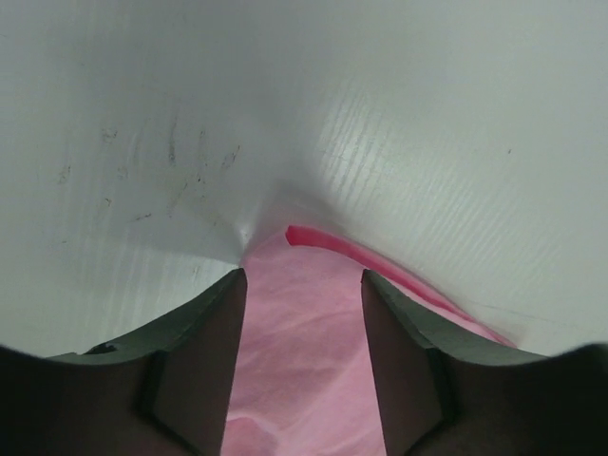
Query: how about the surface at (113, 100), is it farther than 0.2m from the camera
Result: no
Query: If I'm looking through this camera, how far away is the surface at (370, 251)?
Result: 0.163m, roughly.
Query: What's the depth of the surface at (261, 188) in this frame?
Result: 0.140m or so.
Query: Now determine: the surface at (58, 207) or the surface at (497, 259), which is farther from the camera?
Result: The surface at (497, 259) is the farther one.
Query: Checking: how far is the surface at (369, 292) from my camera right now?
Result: Close to 0.134m.
